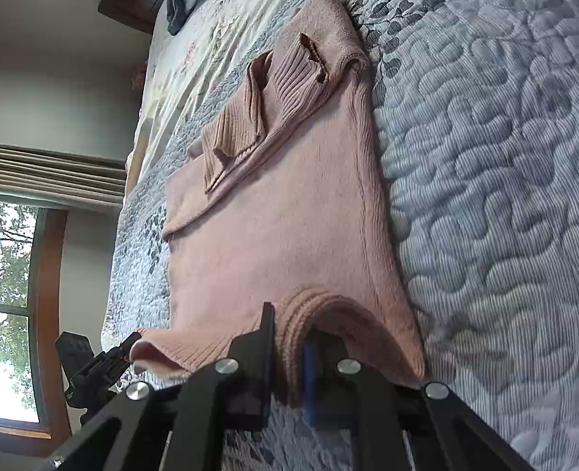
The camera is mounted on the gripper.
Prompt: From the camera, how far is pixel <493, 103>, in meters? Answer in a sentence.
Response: The distance between the lens and pixel <493, 103> is 0.125m.

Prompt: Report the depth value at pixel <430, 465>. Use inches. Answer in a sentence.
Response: The camera sees pixel <430, 465> at a depth of 1.8in.

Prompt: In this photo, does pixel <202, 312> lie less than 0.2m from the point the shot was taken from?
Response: no

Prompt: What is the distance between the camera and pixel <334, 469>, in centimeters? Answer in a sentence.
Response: Pixel <334, 469> is at a depth of 17.5cm.

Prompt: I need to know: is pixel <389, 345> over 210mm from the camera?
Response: no

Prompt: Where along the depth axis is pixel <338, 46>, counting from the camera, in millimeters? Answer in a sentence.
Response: Along the camera's viewing axis, pixel <338, 46> is 219mm out.

